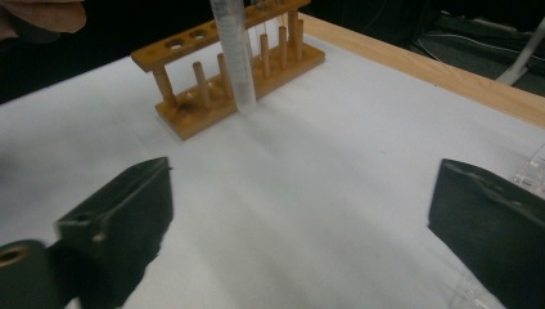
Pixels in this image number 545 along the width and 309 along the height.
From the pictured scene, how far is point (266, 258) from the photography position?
225 millimetres

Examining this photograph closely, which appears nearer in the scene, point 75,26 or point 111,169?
point 75,26

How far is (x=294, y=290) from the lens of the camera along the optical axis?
0.21m

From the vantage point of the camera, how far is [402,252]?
221mm

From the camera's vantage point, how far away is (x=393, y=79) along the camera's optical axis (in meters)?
0.38

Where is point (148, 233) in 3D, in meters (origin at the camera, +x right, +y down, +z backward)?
(-0.033, 0.021, -0.074)

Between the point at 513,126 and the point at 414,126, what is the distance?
105 millimetres

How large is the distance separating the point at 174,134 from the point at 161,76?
2.63 inches

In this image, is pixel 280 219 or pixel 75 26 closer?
pixel 75 26

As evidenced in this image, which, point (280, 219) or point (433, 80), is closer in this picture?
point (280, 219)

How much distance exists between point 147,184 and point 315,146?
24.5 centimetres

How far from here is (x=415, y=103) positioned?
340 mm

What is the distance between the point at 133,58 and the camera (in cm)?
29.0

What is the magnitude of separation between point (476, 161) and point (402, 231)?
11.8 cm

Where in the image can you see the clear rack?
(531,170)

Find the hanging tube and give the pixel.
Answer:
(234, 54)

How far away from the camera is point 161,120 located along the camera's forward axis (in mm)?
349

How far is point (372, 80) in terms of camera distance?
37.8 cm

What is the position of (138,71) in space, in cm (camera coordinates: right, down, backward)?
(-20.7, -12.8, -43.1)
